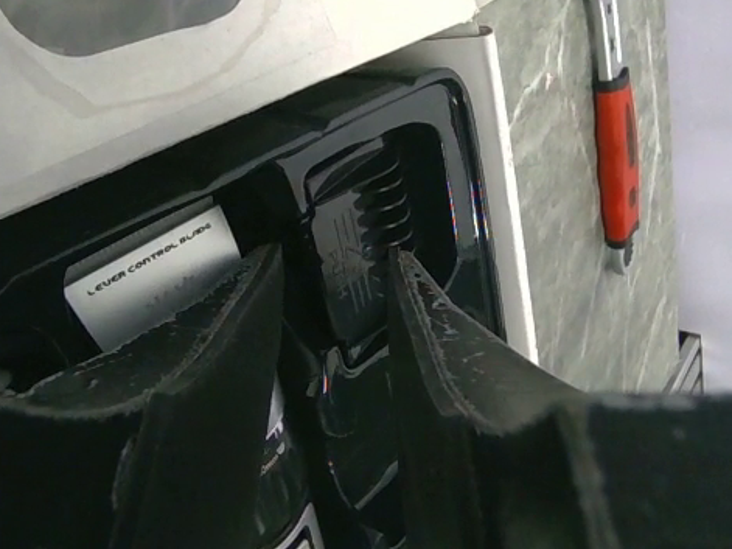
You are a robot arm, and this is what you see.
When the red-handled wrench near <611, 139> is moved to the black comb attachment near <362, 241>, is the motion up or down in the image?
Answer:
Down.
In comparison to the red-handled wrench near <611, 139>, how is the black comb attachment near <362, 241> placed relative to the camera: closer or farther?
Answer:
Closer.
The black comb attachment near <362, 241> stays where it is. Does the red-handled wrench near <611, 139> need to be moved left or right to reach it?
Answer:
Left.
